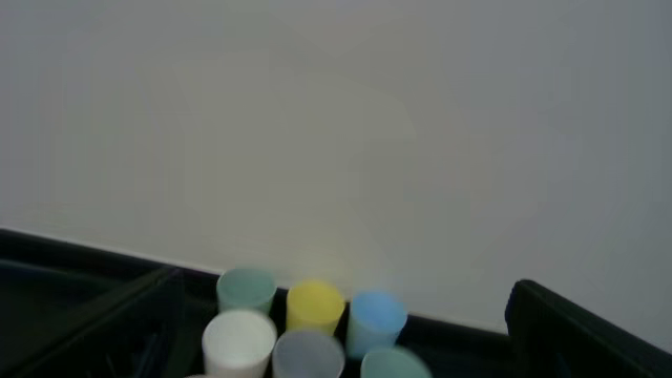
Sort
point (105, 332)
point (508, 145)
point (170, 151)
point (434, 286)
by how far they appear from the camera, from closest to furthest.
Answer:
point (105, 332) → point (508, 145) → point (170, 151) → point (434, 286)

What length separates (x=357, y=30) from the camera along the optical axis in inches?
15.17

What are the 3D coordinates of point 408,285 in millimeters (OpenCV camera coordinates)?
(117, 139, 495)

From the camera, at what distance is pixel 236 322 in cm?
38.9

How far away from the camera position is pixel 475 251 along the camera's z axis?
469 mm

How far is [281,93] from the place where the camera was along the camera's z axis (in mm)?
416

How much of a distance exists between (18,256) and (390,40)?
63.6 centimetres

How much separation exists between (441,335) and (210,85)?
477 mm

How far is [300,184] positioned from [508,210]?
275mm

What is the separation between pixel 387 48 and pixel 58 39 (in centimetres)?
40.5

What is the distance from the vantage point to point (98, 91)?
43.7cm

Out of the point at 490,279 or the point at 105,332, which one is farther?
the point at 490,279

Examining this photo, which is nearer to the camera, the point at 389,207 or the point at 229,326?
the point at 229,326

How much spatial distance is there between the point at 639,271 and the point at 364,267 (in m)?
0.378

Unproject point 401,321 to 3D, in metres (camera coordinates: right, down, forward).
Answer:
(0.095, 0.171, 0.441)

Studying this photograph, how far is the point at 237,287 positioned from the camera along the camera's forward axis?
17.83 inches

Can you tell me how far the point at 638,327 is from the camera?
49.7 centimetres

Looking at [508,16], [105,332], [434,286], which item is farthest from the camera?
[434,286]

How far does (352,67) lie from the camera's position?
0.398 m

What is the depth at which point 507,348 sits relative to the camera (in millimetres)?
509

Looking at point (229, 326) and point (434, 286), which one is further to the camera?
point (434, 286)

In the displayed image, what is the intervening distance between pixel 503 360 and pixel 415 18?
0.504 m

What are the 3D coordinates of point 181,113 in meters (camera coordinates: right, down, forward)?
(-0.190, -0.098, 0.436)
